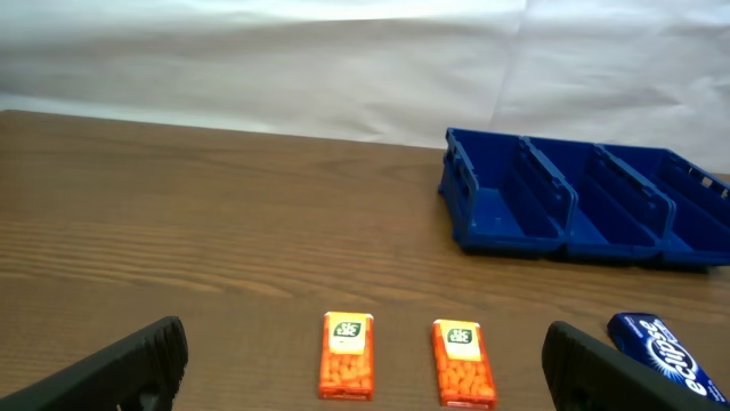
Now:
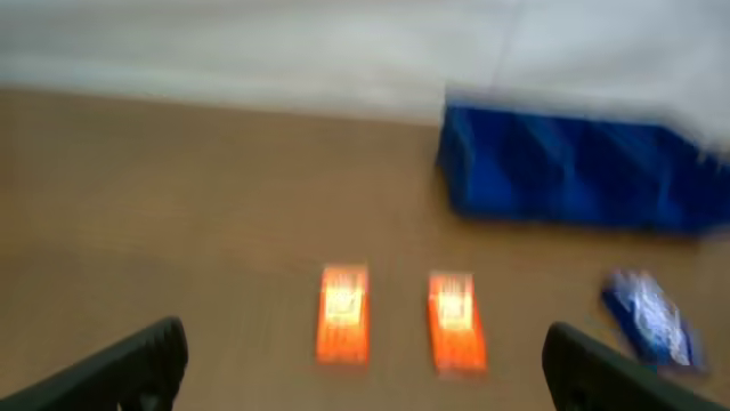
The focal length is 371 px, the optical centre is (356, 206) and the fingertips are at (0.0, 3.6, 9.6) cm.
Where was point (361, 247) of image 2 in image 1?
[361, 278]
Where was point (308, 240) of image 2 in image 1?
[308, 270]
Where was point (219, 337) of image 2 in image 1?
[217, 372]
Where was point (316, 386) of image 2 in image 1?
out of view
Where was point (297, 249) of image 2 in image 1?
[296, 279]
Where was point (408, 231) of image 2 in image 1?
[412, 261]
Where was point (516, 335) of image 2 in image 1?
[526, 369]
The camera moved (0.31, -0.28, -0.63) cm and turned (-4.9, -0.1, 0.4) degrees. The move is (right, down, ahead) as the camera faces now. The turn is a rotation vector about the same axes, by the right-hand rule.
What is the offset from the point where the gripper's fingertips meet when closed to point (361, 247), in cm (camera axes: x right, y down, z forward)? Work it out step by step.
In image 1: (361, 278)
Lens distortion: small
Corrected for the turn = (361, 278) rotated by (4.9, 0.1, -0.4) degrees = (362, 245)
Parallax in y = 245 − 247 = -2 px, too small to triangulate
Depth by eye ≈ 33.8 cm
Right of the camera = (x − centre x) × depth ÷ focal length = (361 − 356) × 33.8 ÷ 371 = 0.5 cm
Down from the camera = (y − centre y) × depth ÷ focal length = (247 − 206) × 33.8 ÷ 371 = 3.7 cm
Offset = (right, down, depth) − fingertips = (0.5, 3.7, 33.8) − (0.0, 3.6, 9.6) = (0.5, 0.1, 24.2) cm
Is that point where the fingertips would close? no
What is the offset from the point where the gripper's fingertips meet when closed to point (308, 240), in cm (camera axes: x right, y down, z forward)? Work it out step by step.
In image 1: (308, 270)
Lens distortion: small
Corrected for the turn = (308, 270) rotated by (4.9, 0.1, -0.4) degrees = (310, 238)
Parallax in x = 310 − 308 = 2 px, too small to triangulate
Depth by eye ≈ 33.9 cm
Right of the camera = (x − centre x) × depth ÷ focal length = (308 − 356) × 33.9 ÷ 371 = -4.4 cm
Down from the camera = (y − centre y) × depth ÷ focal length = (240 − 206) × 33.9 ÷ 371 = 3.1 cm
Offset = (right, down, depth) − fingertips = (-4.4, 3.1, 33.9) − (0.0, 3.6, 9.6) = (-4.4, -0.5, 24.3) cm
Is that point where the fingertips would close? no
